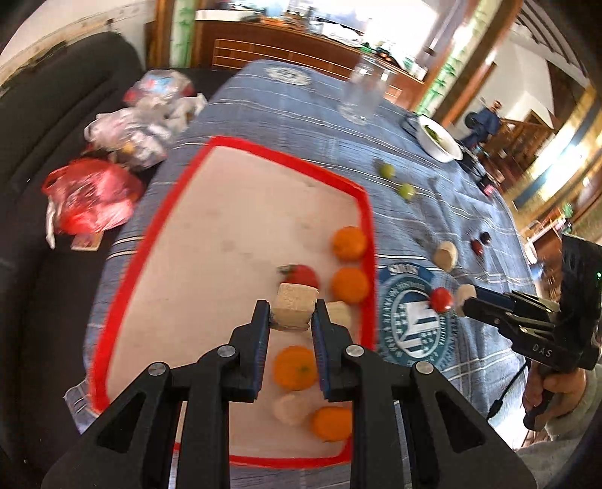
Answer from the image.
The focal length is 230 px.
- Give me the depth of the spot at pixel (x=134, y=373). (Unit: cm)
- 12.9 cm.
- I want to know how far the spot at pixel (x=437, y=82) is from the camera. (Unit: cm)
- 91.9 cm.
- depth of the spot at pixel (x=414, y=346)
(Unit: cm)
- 21.7 cm.
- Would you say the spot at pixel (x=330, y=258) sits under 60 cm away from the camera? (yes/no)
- Yes.
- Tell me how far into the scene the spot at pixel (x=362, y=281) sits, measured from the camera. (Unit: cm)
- 20.5 cm.
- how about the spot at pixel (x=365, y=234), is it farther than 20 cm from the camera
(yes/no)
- Yes.
